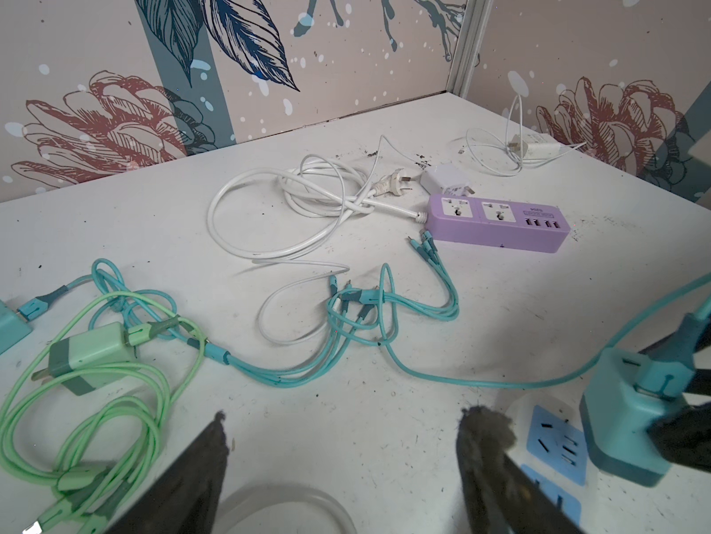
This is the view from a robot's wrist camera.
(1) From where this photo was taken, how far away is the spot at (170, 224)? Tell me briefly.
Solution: 360 millimeters.
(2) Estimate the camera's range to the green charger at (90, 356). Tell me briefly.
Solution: Close to 207 millimeters.
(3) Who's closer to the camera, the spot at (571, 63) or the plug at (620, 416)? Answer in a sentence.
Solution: The plug at (620, 416) is closer.
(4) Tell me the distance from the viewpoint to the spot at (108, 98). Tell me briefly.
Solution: 404 millimeters, roughly.
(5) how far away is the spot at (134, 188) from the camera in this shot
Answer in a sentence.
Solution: I'd estimate 401 millimeters.
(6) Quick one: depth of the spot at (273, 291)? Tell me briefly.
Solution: 306 millimeters from the camera.
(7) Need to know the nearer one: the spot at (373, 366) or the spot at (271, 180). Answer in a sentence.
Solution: The closer one is the spot at (373, 366).
